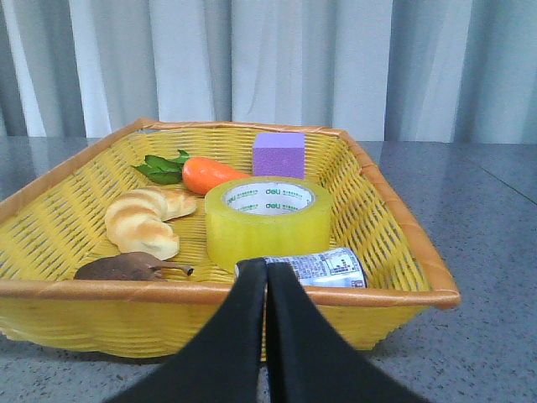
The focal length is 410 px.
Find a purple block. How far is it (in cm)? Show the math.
Location: (279, 154)
Edges: (254, 153), (305, 155)
Size in pixels = √((305 - 254)² + (155 - 153)²) = 51 px
True size ≈ 5.8 cm
Depth = focal length × true size / size in pixels = 410 × 5.8 / 51 = 46.6 cm
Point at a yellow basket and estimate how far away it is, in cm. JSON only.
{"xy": [394, 227], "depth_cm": 29.7}
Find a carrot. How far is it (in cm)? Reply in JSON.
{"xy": [210, 174], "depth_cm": 46.6}
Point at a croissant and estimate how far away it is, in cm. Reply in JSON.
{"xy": [147, 222], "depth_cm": 34.9}
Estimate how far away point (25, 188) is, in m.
0.306
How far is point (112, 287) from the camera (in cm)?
19.8
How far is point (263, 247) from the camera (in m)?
0.317
